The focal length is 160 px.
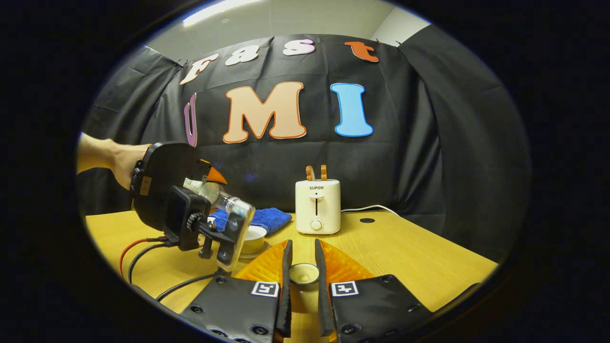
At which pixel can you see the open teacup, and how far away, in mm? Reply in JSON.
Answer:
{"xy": [253, 238], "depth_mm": 262}

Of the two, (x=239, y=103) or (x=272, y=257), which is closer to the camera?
(x=272, y=257)

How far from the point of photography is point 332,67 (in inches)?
23.56

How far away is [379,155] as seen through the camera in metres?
0.59

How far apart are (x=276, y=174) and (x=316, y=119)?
1.055 ft

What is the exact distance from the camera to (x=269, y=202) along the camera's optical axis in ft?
2.25

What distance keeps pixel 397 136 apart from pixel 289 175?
1.725ft

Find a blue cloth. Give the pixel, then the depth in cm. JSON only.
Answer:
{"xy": [267, 217], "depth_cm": 46.0}

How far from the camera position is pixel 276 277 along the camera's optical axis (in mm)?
75

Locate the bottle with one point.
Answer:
[218,197]

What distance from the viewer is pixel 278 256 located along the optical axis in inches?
4.08

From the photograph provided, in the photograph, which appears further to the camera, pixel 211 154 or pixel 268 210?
pixel 211 154

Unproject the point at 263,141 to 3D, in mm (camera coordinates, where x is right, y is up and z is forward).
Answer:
(-181, 167, 630)

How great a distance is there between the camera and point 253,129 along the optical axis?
2.034 feet

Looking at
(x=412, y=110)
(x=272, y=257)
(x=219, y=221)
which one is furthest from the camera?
(x=412, y=110)

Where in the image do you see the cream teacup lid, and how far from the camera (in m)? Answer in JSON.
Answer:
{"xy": [304, 274], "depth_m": 0.099}

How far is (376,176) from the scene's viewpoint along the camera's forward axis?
60.3 centimetres

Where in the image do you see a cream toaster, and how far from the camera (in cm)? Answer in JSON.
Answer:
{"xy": [318, 207], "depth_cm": 39.9}

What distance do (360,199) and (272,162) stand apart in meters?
0.42

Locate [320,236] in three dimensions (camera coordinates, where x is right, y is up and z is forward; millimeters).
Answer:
(43, -200, 410)

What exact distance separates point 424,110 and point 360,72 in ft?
1.30

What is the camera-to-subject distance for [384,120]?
579 millimetres

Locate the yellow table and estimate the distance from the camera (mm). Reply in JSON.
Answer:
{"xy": [404, 252], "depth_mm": 235}
